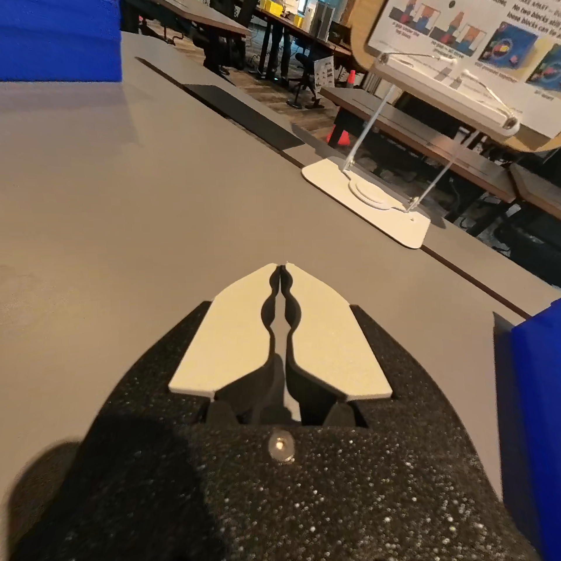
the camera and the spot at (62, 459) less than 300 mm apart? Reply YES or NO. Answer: YES.
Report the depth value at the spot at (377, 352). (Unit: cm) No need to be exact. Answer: 7
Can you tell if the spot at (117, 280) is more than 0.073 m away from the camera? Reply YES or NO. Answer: YES.
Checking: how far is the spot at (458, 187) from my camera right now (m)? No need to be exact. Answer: 1.32
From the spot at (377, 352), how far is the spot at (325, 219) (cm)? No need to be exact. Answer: 28
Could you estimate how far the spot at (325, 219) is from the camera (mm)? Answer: 327
